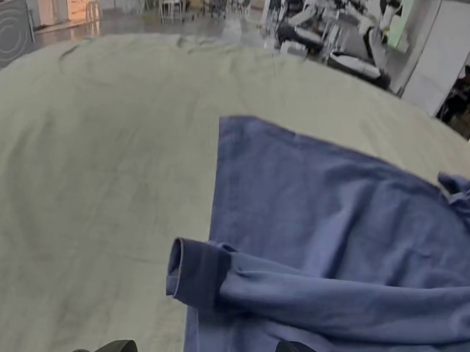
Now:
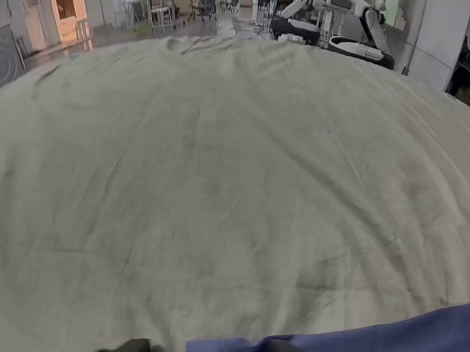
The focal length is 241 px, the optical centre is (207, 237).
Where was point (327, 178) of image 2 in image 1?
[281, 152]
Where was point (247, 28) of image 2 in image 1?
[254, 30]
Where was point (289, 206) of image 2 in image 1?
[250, 163]
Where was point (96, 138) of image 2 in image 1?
[121, 108]
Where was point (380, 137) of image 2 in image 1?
[334, 134]
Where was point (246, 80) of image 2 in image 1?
[238, 82]
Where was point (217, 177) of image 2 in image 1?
[206, 142]
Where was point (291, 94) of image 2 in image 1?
[270, 96]
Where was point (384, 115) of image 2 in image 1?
[345, 120]
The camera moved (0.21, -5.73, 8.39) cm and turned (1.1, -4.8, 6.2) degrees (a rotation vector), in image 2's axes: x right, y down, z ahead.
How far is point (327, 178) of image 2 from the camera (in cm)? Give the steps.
Same point in image 1: (281, 152)
Lens distortion: too large to triangulate
Depth ≈ 17.0 cm
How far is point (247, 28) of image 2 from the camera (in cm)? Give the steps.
Same point in image 1: (254, 30)
Lens distortion: too large to triangulate
Depth ≈ 332.8 cm
